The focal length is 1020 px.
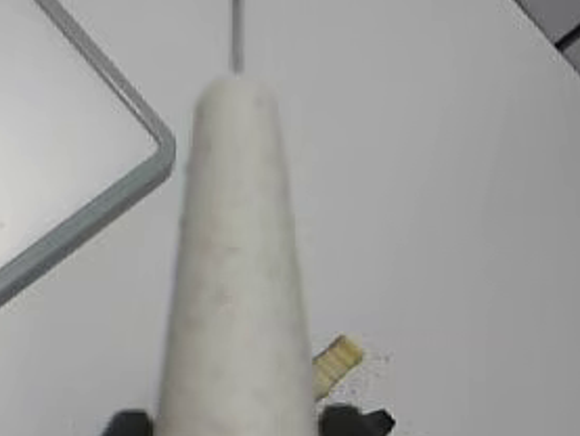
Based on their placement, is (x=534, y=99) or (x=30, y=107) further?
(x=534, y=99)

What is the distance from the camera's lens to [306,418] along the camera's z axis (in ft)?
0.352

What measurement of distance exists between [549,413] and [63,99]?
25.0 cm

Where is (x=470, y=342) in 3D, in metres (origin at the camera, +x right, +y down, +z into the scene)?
(0.079, 0.055, 0.453)

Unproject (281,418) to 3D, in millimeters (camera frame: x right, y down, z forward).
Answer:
(-1, 20, 104)

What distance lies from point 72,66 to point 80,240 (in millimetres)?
73

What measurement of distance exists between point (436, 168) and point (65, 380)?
0.639ft

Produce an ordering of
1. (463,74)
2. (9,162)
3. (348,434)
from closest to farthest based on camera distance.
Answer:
1. (348,434)
2. (9,162)
3. (463,74)

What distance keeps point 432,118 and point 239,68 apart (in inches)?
3.70

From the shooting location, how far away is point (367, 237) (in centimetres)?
45.0

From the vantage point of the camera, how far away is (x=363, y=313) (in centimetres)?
43.8

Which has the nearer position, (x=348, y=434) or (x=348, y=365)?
(x=348, y=434)

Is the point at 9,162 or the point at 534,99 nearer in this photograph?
the point at 9,162

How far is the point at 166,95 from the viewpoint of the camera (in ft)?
1.425

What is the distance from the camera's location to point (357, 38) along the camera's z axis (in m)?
0.477

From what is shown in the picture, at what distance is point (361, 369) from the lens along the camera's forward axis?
1.418 ft

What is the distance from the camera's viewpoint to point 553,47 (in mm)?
520

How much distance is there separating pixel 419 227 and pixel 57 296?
16.5 centimetres

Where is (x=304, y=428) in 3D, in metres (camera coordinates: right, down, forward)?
(0.002, 0.022, 0.105)

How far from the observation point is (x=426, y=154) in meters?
0.474

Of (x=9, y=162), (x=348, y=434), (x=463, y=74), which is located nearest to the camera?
(x=348, y=434)

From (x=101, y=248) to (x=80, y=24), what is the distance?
0.096 meters

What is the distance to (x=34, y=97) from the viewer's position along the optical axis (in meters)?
0.410
